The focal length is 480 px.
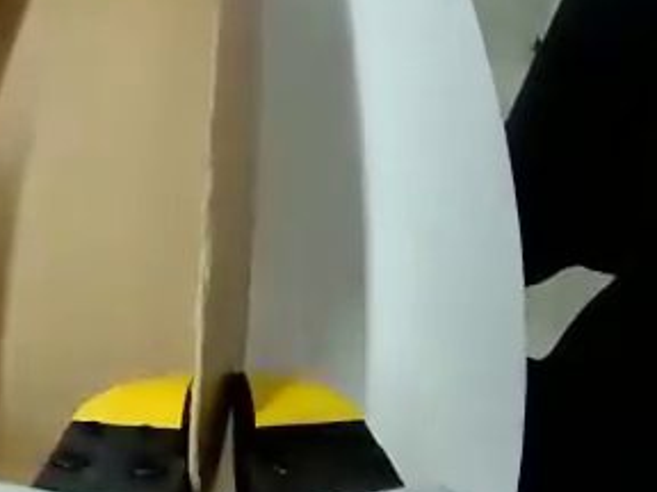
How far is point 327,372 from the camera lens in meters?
0.159

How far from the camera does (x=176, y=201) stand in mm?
165

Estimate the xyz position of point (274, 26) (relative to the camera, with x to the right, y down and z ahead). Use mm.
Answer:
(-20, -92, 188)

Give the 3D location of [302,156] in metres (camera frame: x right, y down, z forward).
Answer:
(-0.009, -0.033, 0.175)

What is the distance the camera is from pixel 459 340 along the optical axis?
6.39 inches

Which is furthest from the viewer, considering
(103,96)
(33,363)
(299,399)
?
(103,96)

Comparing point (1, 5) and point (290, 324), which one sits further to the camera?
point (1, 5)

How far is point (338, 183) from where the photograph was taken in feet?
0.569

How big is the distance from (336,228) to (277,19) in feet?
0.311

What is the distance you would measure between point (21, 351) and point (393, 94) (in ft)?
0.566

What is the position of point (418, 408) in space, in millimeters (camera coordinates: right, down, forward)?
(33, 55, 157)

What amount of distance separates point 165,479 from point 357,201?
4.81 inches

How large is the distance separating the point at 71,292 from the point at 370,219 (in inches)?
4.33

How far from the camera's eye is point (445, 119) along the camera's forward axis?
18.0 centimetres

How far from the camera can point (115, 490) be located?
63 millimetres

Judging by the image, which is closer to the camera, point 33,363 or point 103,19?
point 33,363

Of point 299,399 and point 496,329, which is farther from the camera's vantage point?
point 496,329

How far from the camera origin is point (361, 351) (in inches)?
6.33

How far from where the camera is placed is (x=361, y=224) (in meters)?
0.170

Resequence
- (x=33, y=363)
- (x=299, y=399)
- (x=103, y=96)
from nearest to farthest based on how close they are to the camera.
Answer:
(x=299, y=399)
(x=33, y=363)
(x=103, y=96)

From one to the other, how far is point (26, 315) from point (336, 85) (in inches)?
5.86

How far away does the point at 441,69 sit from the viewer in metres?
0.186

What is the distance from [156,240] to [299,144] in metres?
0.063
